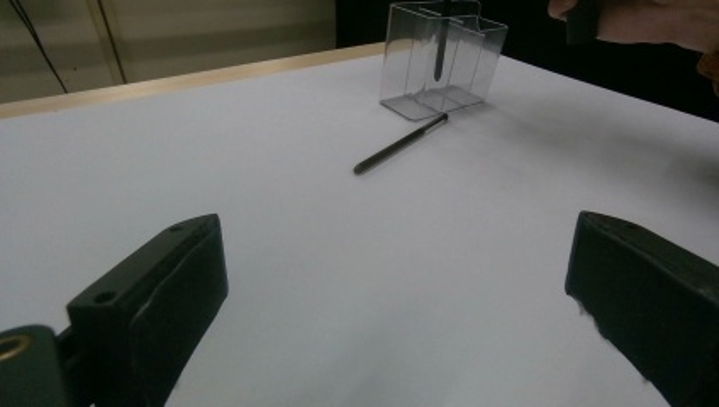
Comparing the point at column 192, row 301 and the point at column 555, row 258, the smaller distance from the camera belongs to the point at column 192, row 301.
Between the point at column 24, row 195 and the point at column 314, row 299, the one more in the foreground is the point at column 314, row 299.
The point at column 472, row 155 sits 33.8 centimetres from the camera.
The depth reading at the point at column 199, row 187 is 26.4 centimetres.
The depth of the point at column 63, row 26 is 112.3 centimetres.
